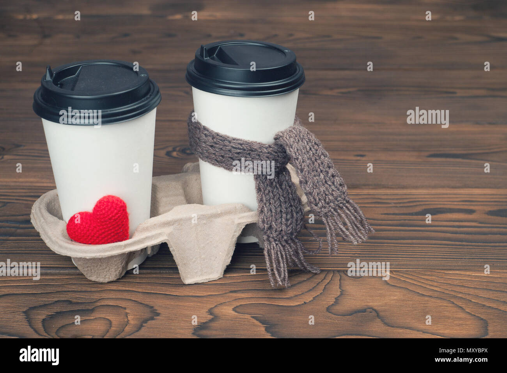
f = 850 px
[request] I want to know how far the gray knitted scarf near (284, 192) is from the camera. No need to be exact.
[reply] 25 inches
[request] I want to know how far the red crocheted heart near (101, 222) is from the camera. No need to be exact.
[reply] 24 inches
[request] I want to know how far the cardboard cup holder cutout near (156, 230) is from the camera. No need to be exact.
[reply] 25 inches
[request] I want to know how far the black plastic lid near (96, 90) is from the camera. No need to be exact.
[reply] 23 inches
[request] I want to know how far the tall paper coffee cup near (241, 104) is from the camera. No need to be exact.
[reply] 24 inches
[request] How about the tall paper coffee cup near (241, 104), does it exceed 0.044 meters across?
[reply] Yes
